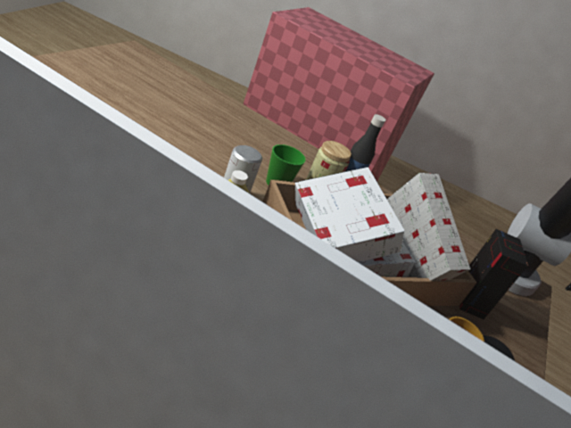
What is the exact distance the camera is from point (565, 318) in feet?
8.31

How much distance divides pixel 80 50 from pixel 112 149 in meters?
1.11

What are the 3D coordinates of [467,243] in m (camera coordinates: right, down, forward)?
(0.489, 0.080, 1.358)

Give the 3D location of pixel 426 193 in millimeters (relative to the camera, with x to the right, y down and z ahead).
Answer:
(295, -44, 1053)

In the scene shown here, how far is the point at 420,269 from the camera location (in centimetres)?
106.2

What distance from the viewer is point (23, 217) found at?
653 millimetres

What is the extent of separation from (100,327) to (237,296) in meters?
0.24

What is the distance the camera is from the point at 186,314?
0.58 m

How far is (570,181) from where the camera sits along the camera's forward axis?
1.09 meters

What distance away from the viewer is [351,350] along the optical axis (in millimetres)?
485

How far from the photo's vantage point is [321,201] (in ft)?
3.43

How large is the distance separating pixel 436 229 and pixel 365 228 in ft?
0.50

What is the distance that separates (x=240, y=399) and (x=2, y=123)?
1.381ft

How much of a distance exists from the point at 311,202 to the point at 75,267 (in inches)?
20.37

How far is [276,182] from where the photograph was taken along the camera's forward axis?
113.3 centimetres

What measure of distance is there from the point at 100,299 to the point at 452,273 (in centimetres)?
67.3

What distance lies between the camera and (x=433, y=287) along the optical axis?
3.447 ft

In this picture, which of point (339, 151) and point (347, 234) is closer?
point (347, 234)

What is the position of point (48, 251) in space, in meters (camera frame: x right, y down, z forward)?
(-0.300, 0.048, 0.657)
